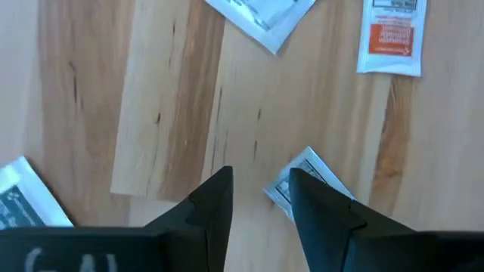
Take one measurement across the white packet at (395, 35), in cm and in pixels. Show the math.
Physical size ≈ 3.2 cm
Edges: (361, 33), (422, 38)
Size in the image = √((422 − 361)² + (38 − 33)²) = 61 px
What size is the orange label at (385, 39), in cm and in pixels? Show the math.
Physical size ≈ 2.2 cm
Edges: (370, 38), (413, 41)
Size in the image = √((413 − 370)² + (41 − 38)²) = 43 px
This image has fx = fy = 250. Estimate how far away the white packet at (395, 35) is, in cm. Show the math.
Distance from the camera = focal length × physical size / size in the image = 250 × 3.2 / 61 = 13.1 cm
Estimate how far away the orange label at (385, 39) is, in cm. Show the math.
Distance from the camera = focal length × physical size / size in the image = 250 × 2.2 / 43 = 12.8 cm
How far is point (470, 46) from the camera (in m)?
0.13
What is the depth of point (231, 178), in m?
0.09
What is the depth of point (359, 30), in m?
0.13
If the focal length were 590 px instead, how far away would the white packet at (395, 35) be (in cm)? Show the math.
Distance from the camera = focal length × physical size / size in the image = 590 × 3.2 / 61 = 31.0 cm
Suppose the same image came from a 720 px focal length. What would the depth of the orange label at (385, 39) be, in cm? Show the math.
Distance from the camera = focal length × physical size / size in the image = 720 × 2.2 / 43 = 36.8 cm
